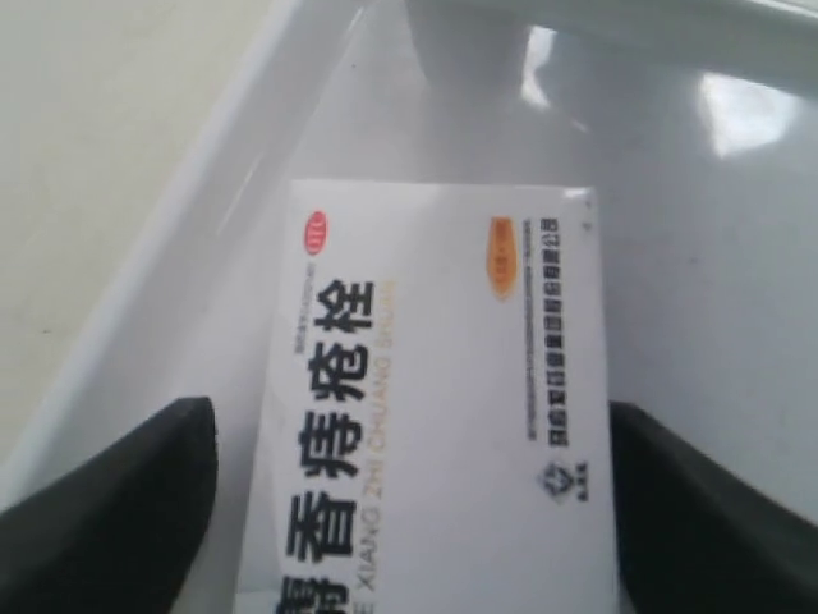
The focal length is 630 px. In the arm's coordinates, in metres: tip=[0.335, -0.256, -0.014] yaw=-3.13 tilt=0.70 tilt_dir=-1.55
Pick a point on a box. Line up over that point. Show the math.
Box: at (435, 421)
Spot straight below the gripper: (415, 446)
Gap right in the picture ≈ 0.003 m
Gap up in the picture ≈ 0.001 m
Picture right, in the arm's axes = (cos(yaw), sin(yaw)) = (cos(-3.13), sin(-3.13)) = (-1.000, -0.012)
Picture up, in the arm's axes = (-sin(yaw), cos(yaw)) = (0.012, -1.000)
Move = gap right * picture right + gap up * picture up = 0.003 * (-1.000, -0.012) + 0.001 * (0.012, -1.000) = (-0.003, -0.001) m
New position = tip + move = (0.335, -0.256) + (-0.003, -0.001) = (0.332, -0.257) m
Length of the move = sqrt((-0.003)^2 + (-0.001)^2) = 0.003 m
Already lined up (within 0.02 m)? 0.003 < 0.02, so yes
